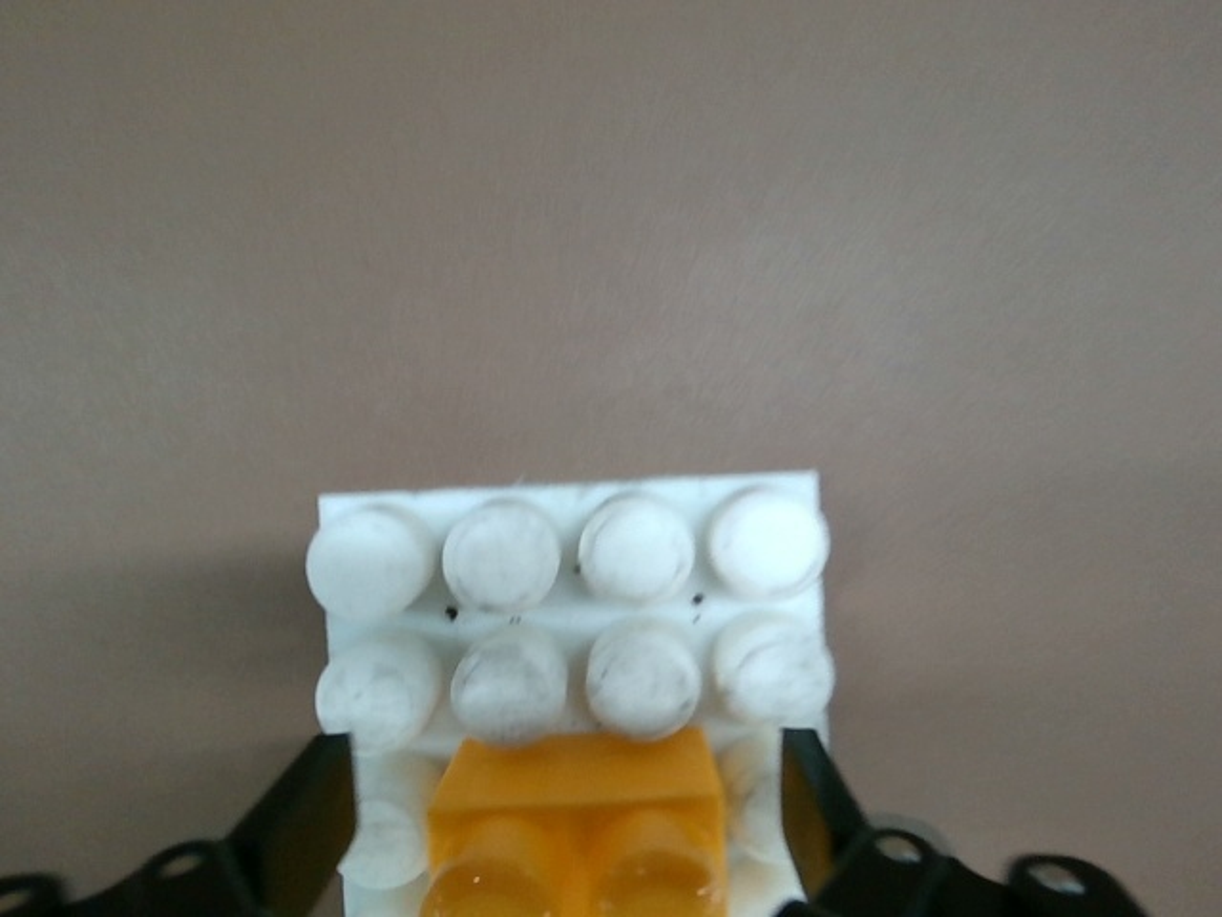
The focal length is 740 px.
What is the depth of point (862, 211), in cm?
19.1
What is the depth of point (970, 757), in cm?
19.7
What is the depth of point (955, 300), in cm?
19.3
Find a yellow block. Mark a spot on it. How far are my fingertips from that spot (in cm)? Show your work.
Where the fingertips would meet: pixel (570, 746), depth ≈ 16.4 cm
Yellow block: pixel (573, 812), depth ≈ 14.5 cm
Forward = object depth - fingertip depth = 14.5 - 16.4 = -1.9 cm
Right of the fingertips ≈ 0.2 cm
Down from the fingertips ≈ 0.6 cm
Distance = √(forward² + right² + down²) = √((-1.9)² + 0.2² + 0.6²) = 2.0 cm
